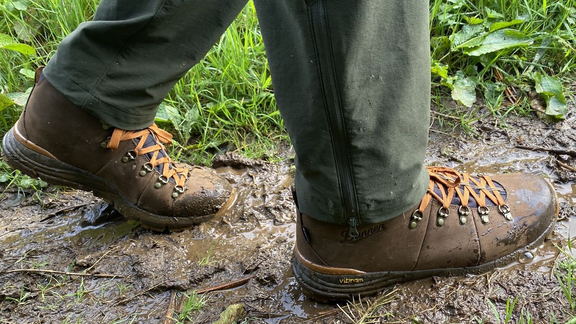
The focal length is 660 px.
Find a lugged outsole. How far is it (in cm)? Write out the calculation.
Position in the image: (384, 280)
Endpoints: (303, 287), (552, 229)
Span in the image = √((552 − 303)² + (287 − 229)²) = 256 px
Physical span ≈ 28.0 cm
Distance from the camera = focal length × physical span ÷ span in the image = 660 × 28.0 ÷ 256 = 72.2 cm
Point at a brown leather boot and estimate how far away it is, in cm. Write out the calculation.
Position in the image: (428, 236)
Endpoints: (294, 273), (555, 199)
Span in the image = √((555 − 294)² + (273 − 199)²) = 271 px
Physical span ≈ 29.6 cm
Distance from the camera = focal length × physical span ÷ span in the image = 660 × 29.6 ÷ 271 = 72.1 cm
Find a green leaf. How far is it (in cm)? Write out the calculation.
Position in the image: (496, 42)
Endpoints: (460, 46), (532, 39)
Span in the image = √((532 − 460)² + (46 − 39)²) = 72 px
Physical span ≈ 11.7 cm
Distance from the camera = focal length × physical span ÷ span in the image = 660 × 11.7 ÷ 72 = 107.2 cm
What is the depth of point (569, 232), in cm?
77.8
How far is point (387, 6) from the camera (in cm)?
55.1
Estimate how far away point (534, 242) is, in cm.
74.7
